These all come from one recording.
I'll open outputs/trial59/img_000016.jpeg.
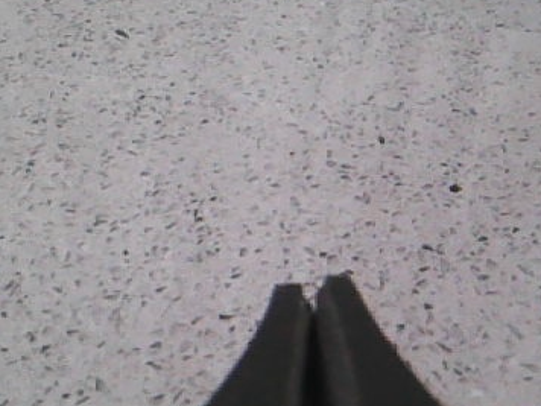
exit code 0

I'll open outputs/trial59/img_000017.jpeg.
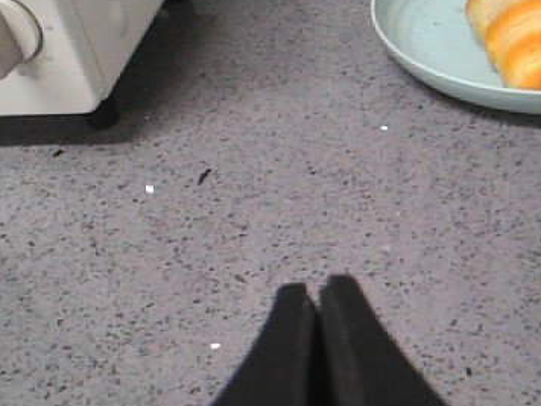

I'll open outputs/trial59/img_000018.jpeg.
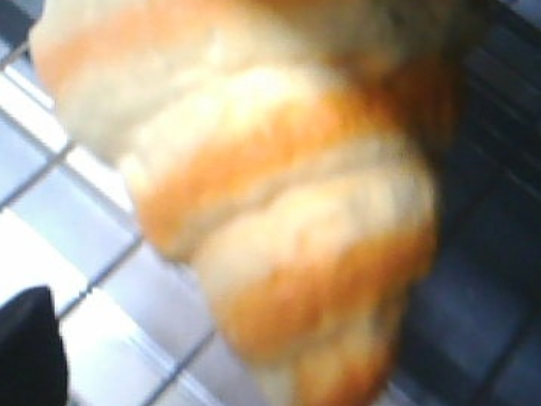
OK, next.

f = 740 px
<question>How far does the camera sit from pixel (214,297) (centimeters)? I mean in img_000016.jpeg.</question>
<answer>approximately 17.5 centimetres</answer>
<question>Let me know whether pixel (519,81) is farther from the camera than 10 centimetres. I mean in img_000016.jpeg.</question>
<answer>yes</answer>
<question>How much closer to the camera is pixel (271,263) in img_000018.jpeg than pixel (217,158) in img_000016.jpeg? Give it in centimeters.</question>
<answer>7.8 centimetres</answer>
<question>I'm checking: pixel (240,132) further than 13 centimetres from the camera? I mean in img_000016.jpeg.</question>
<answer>yes</answer>
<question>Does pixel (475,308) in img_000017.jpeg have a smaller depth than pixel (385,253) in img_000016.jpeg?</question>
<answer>no</answer>
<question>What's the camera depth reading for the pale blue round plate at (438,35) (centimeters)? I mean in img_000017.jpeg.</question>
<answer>approximately 42.5 centimetres</answer>
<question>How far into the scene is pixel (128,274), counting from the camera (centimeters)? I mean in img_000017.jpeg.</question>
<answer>approximately 33.3 centimetres</answer>
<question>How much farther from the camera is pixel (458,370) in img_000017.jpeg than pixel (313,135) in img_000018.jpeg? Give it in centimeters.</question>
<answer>13.9 centimetres</answer>
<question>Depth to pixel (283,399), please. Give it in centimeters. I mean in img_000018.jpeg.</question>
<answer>approximately 13.7 centimetres</answer>
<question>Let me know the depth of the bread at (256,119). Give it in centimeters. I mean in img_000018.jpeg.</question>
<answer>approximately 12.7 centimetres</answer>
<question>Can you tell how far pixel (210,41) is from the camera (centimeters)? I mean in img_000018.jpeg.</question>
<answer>approximately 12.5 centimetres</answer>
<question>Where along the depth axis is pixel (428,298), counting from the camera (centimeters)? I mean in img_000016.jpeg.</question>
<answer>approximately 17.5 centimetres</answer>
